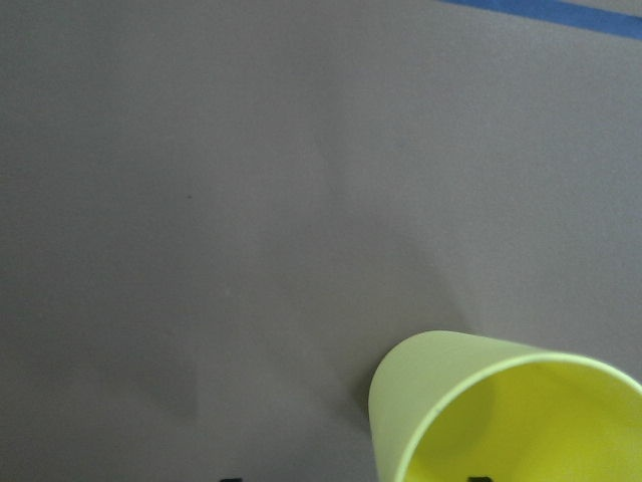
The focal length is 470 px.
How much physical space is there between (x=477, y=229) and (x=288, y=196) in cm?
7.7

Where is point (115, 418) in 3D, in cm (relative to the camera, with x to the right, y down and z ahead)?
(-7.9, 6.7, 17.9)

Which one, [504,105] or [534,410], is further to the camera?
[504,105]

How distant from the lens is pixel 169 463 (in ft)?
0.591

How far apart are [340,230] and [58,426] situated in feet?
0.431

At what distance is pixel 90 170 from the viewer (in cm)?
17.7

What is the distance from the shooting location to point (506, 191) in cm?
18.9

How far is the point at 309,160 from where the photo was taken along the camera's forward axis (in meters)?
0.184

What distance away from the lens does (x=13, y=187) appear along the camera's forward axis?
175 millimetres

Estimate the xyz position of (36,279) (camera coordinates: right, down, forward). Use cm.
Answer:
(-10.8, 1.4, 17.6)

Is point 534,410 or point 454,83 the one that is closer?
point 534,410

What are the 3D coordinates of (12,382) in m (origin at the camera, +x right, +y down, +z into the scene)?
(-0.117, 0.052, 0.176)

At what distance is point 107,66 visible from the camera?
0.582 ft

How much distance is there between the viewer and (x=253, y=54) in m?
0.181

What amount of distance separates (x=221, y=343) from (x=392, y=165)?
0.097 meters

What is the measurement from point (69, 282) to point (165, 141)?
0.213 ft

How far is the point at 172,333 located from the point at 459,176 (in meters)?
0.129

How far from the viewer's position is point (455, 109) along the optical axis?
0.615 feet

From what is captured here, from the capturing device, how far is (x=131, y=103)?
17.8cm
